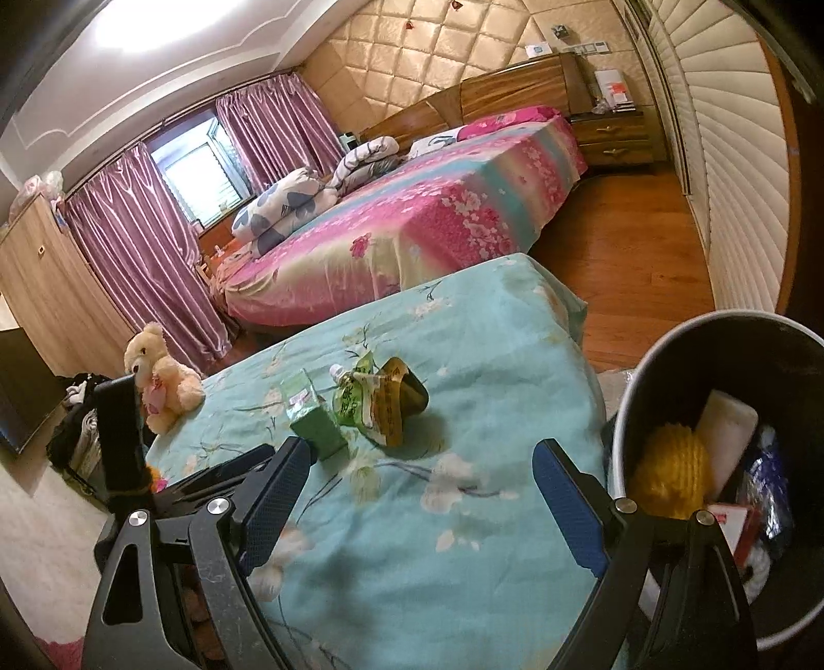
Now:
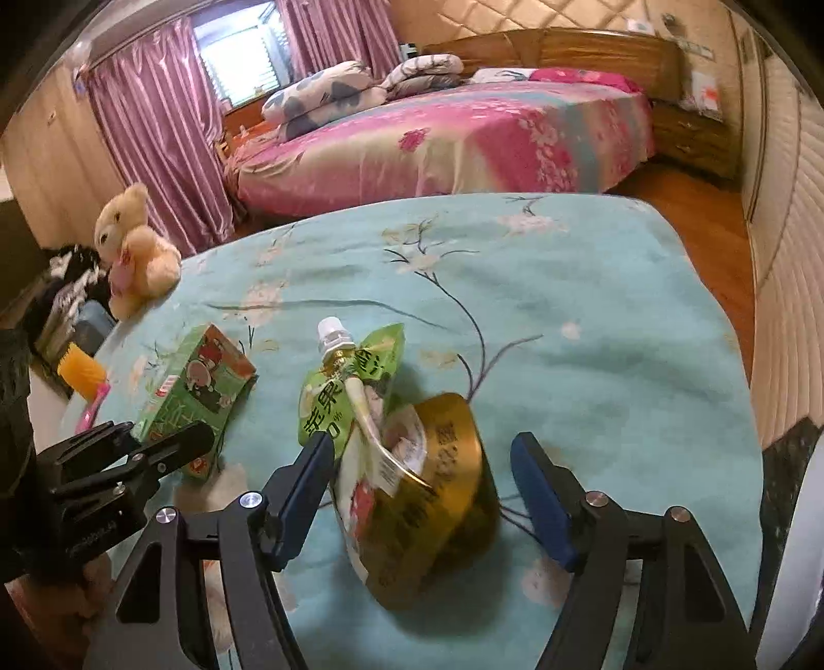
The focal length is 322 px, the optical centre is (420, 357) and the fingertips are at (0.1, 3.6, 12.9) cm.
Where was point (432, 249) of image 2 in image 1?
[371, 344]
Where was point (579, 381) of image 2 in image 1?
[447, 397]
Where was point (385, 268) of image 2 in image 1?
[347, 363]
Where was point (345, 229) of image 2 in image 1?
[320, 340]
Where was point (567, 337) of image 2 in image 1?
[440, 375]
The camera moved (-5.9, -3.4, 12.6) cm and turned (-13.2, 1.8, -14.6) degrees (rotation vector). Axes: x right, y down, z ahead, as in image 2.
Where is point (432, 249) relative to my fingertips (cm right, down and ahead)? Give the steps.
Same point in image 1: (371, 344)
Lens distortion: small
With the camera's turn undone = (371, 344) rotated by (13.2, -1.8, 14.6) degrees = (373, 254)
Shift in x = 373 - 432 = -59 px
Pixels from centre = 373 - 420 = -47 px
Depth = (focal length · move right - pixels from centre · move ahead) / shift = (322 · (-5.9) - (-47) · 12.6) / (-59) = (-1899.8 - (-592.2)) / (-59) = -1307.6 / (-59) = 22.2 cm
Right of the camera ≈ 0.9 cm
Down from the camera ≈ -7.7 cm
From the fingertips = (right, down, depth) - fingertips = (0.9, -7.7, 22.2) - (0.1, 3.6, 12.9) = (0.8, -11.3, 9.3) cm
Between the fingers? no
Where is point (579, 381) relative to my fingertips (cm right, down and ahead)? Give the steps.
Same point in image 1: (447, 397)
Lens distortion: too large to triangulate
Depth ≈ 13.0 cm
Right of the camera ≈ 7.1 cm
Down from the camera ≈ 1.1 cm
From the fingertips = (right, down, depth) - fingertips = (7.1, 1.1, 13.0) - (0.1, 3.6, 12.9) = (7.0, -2.5, 0.1) cm
Between the fingers? no
